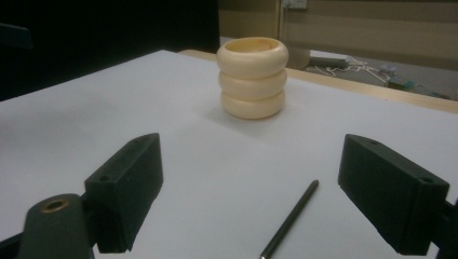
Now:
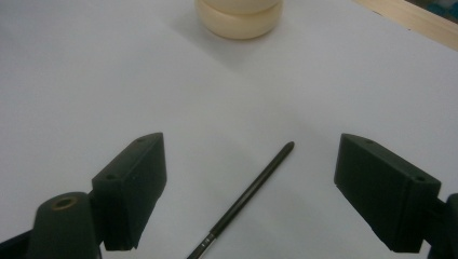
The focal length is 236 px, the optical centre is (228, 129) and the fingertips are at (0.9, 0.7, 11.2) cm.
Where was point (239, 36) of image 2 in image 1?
[255, 116]
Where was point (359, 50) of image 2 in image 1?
[352, 116]
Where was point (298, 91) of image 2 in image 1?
[312, 146]
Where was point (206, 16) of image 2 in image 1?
[229, 105]
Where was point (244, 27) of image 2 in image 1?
[259, 108]
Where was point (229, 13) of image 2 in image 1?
[246, 100]
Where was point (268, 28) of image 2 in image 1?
[277, 109]
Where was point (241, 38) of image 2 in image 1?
[257, 117]
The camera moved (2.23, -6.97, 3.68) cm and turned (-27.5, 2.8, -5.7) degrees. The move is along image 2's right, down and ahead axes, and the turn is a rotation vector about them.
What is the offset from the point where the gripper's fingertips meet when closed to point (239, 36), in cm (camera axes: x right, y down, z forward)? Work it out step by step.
Match in image 1: (255, 116)
Lens distortion: small
Corrected for the turn = (255, 116) rotated by (27.5, -2.8, 5.7) degrees = (254, -7)
Shift in y = -7 − 36 = -43 px
Pixels from centre = -7 − 129 = -136 px
Depth = (focal length × move down − pixels from centre × move ahead) / shift = (236 × (-6.97) − (-136) × 3.68) / (-43) = (-1644.92 − (-500.48)) / (-43) = -1144.44 / (-43) = 26.6 cm
Right of the camera ≈ 1.2 cm
Down from the camera ≈ -10.6 cm
Offset = (right, down, depth) − fingertips = (1.2, -10.6, 26.6) − (0.9, 0.7, 11.2) = (0.3, -11.3, 15.4) cm
If I closed now, would that point be between the fingertips? no
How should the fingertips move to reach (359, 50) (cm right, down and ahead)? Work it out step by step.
Match in image 1: (352, 116)
Lens distortion: small
Corrected for the turn = (352, 116) rotated by (27.5, -2.8, 5.7) degrees = (361, 6)
Shift in y = 6 − 50 = -44 px
Pixels from centre = 6 − 129 = -123 px
Depth = (focal length × move down − pixels from centre × move ahead) / shift = (236 × (-6.97) − (-123) × 3.68) / (-44) = (-1644.92 − (-452.64)) / (-44) = -1192.28 / (-44) = 27.1 cm
Right of the camera ≈ 15.2 cm
Down from the camera ≈ -9.2 cm
Offset = (right, down, depth) − fingertips = (15.2, -9.2, 27.1) − (0.9, 0.7, 11.2) = (14.3, -9.9, 15.9) cm
If I closed now, would that point be between the fingertips? no
